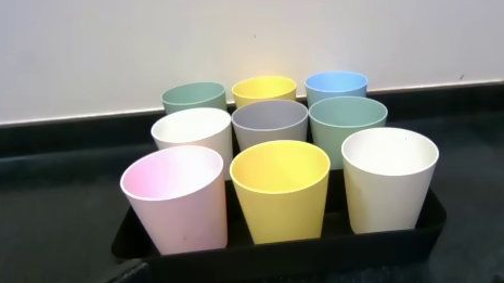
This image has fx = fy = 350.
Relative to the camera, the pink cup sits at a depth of 24 centimetres.
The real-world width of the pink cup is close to 7 centimetres.
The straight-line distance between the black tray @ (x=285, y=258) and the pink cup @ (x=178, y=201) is 9 centimetres.
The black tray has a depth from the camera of 27 centimetres.
